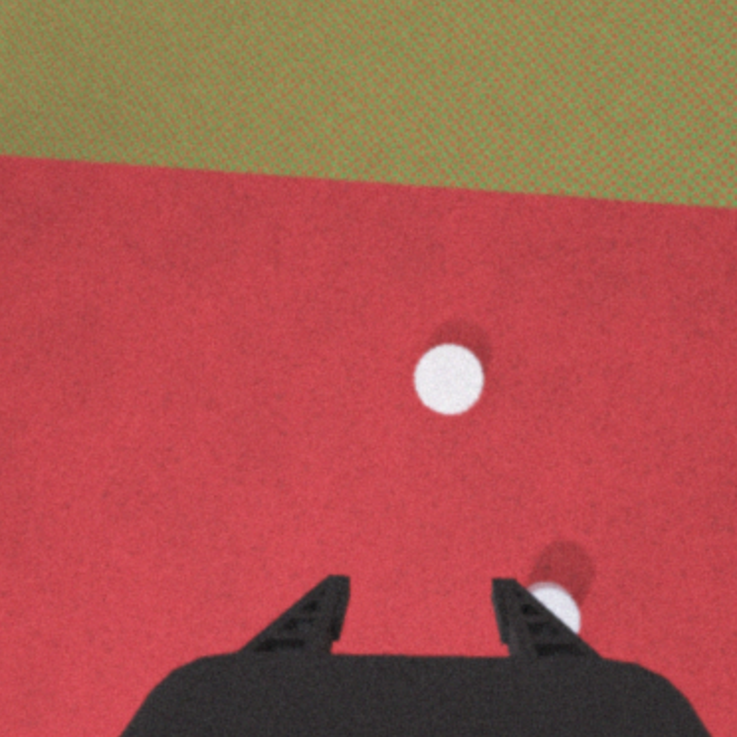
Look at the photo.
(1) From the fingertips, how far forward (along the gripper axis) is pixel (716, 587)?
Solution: The axial distance from the jaws to pixel (716, 587) is 25 centimeters.
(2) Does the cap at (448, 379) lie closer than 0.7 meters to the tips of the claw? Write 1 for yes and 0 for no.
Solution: 1
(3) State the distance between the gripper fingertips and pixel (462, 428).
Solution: The distance separating pixel (462, 428) from the fingertips is 31 centimeters.
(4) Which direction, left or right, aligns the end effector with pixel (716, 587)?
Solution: To reach pixel (716, 587), the hand has to go right.
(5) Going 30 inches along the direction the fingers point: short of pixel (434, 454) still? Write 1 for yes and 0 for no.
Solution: 0
